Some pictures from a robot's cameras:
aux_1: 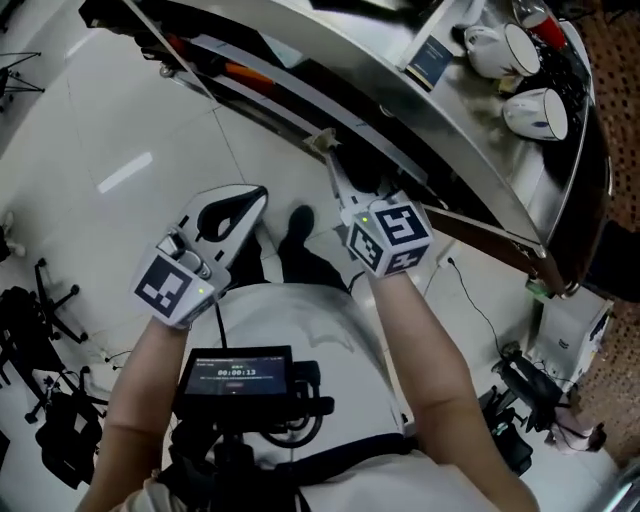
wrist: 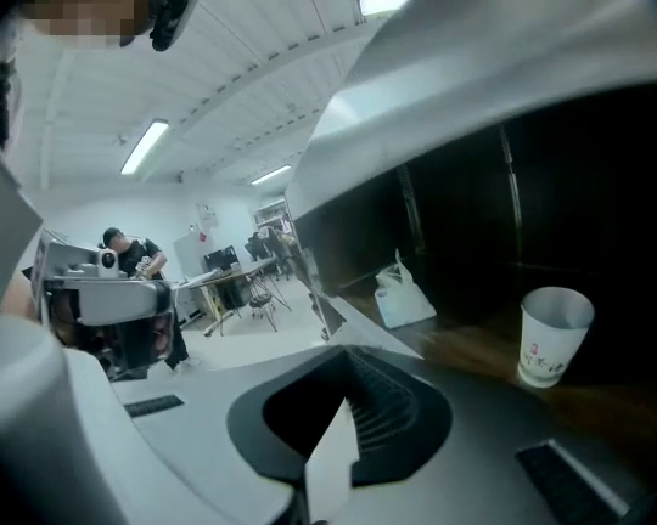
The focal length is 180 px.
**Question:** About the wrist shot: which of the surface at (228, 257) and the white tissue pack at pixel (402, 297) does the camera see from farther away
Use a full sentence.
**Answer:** Of the surface at (228, 257) and the white tissue pack at pixel (402, 297), the more remote from the camera is the surface at (228, 257).

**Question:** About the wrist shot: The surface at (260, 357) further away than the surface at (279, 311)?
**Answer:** No

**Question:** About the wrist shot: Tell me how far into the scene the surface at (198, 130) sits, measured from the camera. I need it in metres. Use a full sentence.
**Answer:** The distance from the camera to the surface at (198, 130) is 1.98 meters.

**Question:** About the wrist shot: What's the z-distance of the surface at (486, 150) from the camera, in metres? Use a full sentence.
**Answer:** The distance between the lens and the surface at (486, 150) is 0.28 meters.

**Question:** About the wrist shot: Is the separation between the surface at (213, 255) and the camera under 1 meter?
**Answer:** No

